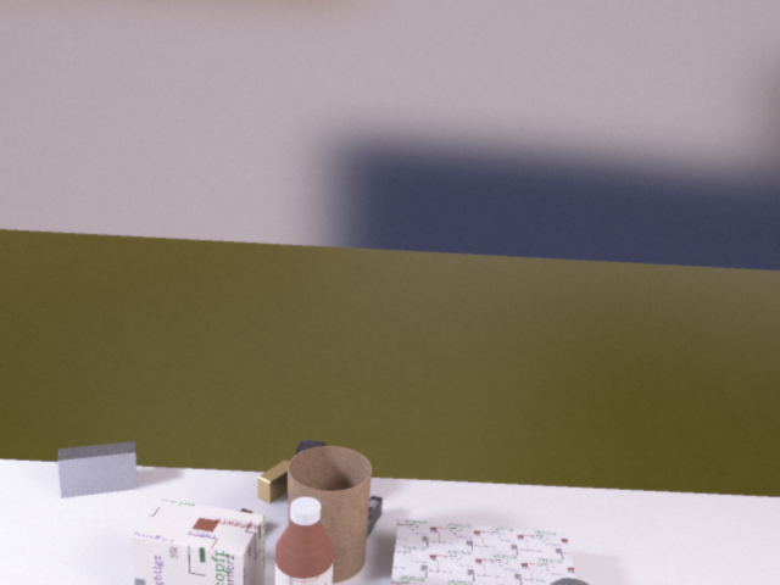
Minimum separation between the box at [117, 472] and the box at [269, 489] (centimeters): 16.8 cm
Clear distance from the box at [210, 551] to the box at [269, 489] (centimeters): 15.1 cm
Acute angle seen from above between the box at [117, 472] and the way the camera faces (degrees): 71 deg
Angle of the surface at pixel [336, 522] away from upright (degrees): 1 deg
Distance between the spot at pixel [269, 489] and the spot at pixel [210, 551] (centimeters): 23.3 cm
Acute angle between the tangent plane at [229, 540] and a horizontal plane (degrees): 0 deg
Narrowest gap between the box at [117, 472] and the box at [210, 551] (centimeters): 17.3 cm
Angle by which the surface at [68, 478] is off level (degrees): 90 deg
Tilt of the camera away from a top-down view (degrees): 71 deg
